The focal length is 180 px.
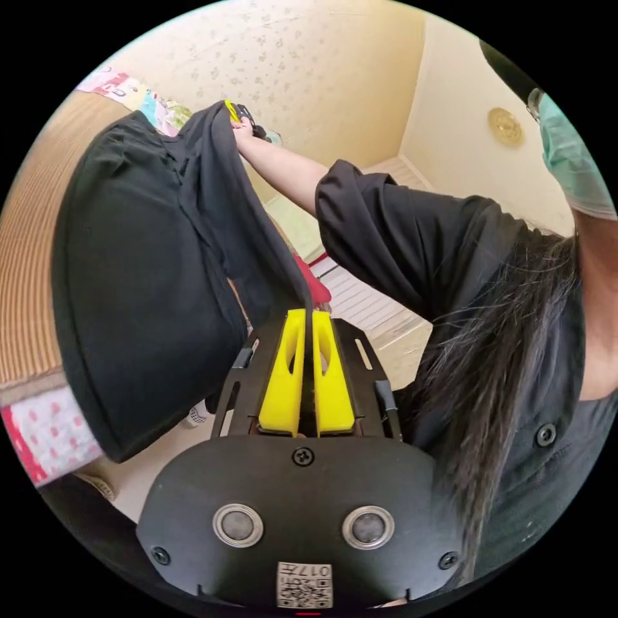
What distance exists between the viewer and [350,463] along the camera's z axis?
44 millimetres

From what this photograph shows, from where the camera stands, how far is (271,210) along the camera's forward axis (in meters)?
1.994

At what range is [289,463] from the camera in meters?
0.044

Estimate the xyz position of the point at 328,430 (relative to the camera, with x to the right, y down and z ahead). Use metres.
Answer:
(0.006, 0.043, 0.060)

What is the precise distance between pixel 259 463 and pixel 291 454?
10 millimetres

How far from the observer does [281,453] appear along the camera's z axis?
0.046m

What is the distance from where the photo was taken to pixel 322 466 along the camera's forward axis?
4.3 cm

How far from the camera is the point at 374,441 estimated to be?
4.9 centimetres

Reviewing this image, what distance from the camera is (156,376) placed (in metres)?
0.138

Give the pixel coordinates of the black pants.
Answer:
[141,270]

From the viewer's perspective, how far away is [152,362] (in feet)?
0.446

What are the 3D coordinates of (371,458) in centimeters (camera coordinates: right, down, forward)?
(1.8, 4.4, 4.4)

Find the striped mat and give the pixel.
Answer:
[26, 257]
